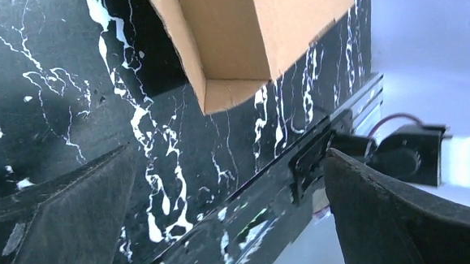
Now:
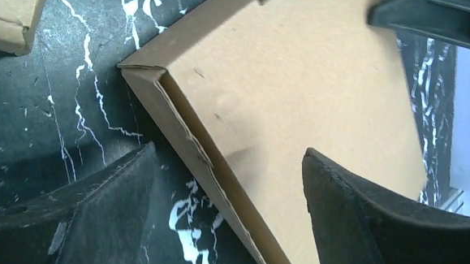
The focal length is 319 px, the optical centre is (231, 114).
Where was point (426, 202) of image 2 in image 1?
[352, 72]
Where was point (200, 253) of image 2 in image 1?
[111, 16]
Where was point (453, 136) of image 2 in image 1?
[372, 15]
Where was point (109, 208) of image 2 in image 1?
on the gripper
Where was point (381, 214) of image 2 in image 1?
on the gripper
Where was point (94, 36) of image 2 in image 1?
out of view
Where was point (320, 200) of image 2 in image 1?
on the gripper
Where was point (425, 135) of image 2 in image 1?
out of view
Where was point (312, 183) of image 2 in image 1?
on the gripper
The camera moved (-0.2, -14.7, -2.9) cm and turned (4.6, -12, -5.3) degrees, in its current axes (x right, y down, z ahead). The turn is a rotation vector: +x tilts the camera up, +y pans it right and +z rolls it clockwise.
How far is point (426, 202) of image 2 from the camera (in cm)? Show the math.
Same point in image 1: (352, 72)
Lens distortion: small
Corrected for the turn = (352, 72) rotated by (-4.6, 12, 5.3) degrees = (438, 110)
Disparity in y = 110 - 202 = -92 px
Pixels from centre = 110 - 114 = -4 px
Depth = (focal length * move down - pixels from centre * move ahead) / disparity = (319 * (-14.7) - (-4) * (-2.9)) / (-92) = (-4689.3 - 11.6) / (-92) = -4700.9 / (-92) = 51.1 cm
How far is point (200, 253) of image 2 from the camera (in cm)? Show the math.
Same point in image 1: (111, 16)
Lens distortion: small
Corrected for the turn = (111, 16) rotated by (-4.6, 12, 5.3) degrees = (192, 41)
Disparity in y = 41 - 253 = -212 px
Pixels from centre = 41 - 114 = -73 px
Depth = (focal length * move down - pixels from centre * move ahead) / disparity = (319 * (-14.7) - (-73) * (-2.9)) / (-212) = (-4689.3 - 211.7) / (-212) = -4901 / (-212) = 23.1 cm
